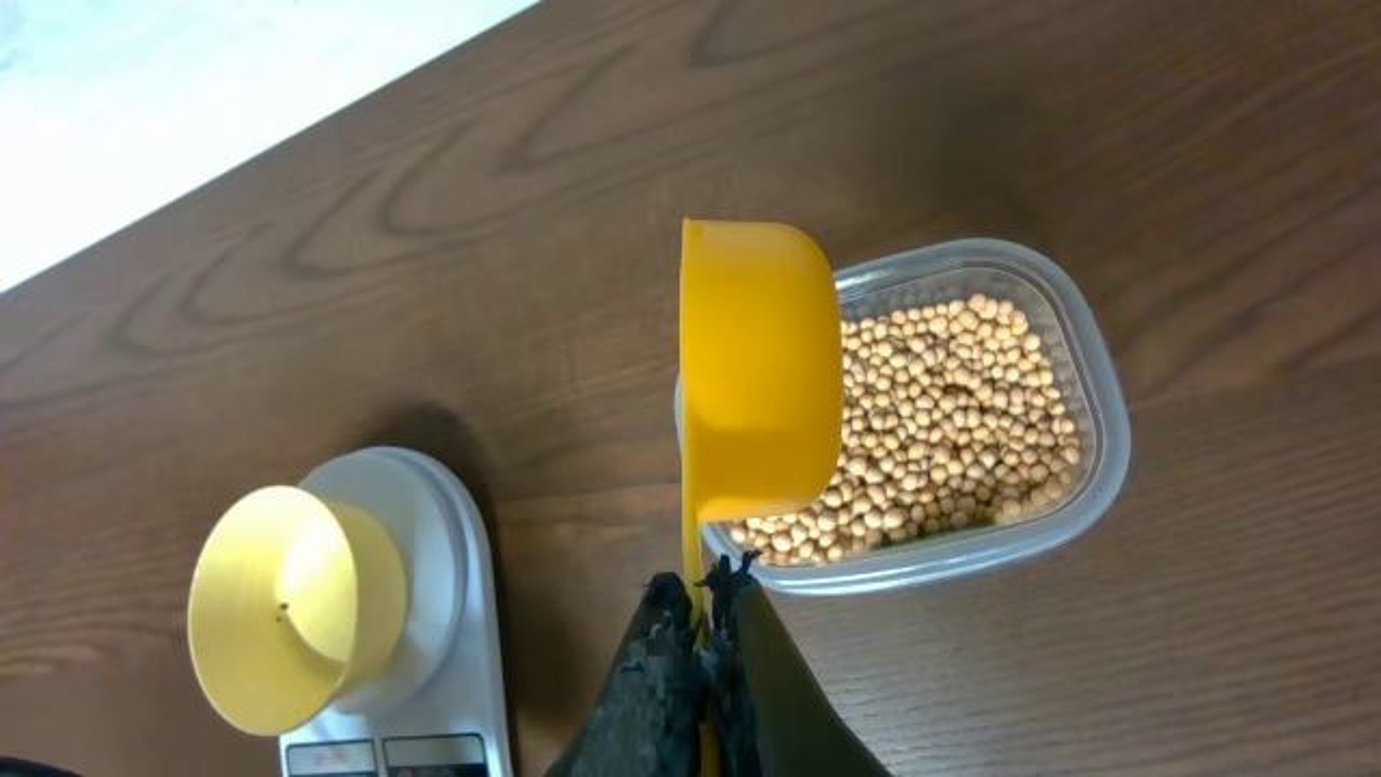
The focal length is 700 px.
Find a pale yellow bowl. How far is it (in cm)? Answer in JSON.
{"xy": [298, 583], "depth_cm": 39.1}
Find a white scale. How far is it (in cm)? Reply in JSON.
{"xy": [419, 724], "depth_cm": 37.4}
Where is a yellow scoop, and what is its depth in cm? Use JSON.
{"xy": [760, 303], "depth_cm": 10.3}
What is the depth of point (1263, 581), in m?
0.268
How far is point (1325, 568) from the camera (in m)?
0.262
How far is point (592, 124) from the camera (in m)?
0.427
